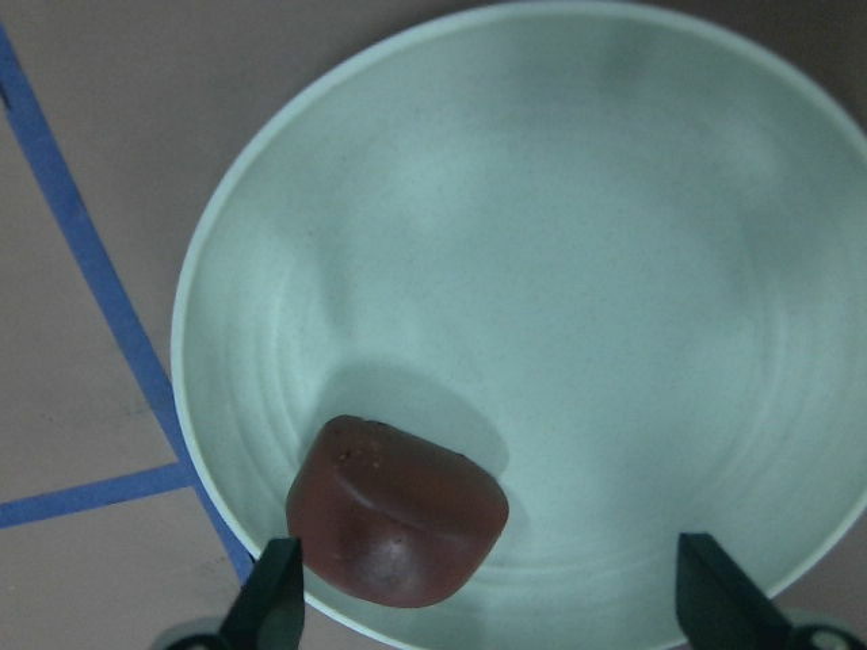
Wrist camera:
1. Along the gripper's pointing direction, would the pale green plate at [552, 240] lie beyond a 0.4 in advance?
Yes.
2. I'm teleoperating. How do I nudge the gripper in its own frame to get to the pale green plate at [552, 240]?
Using the gripper's own axes, the move from the fingertips to the pale green plate at [552, 240] is 2.0 cm right, 8.0 cm up and 2.2 cm forward.
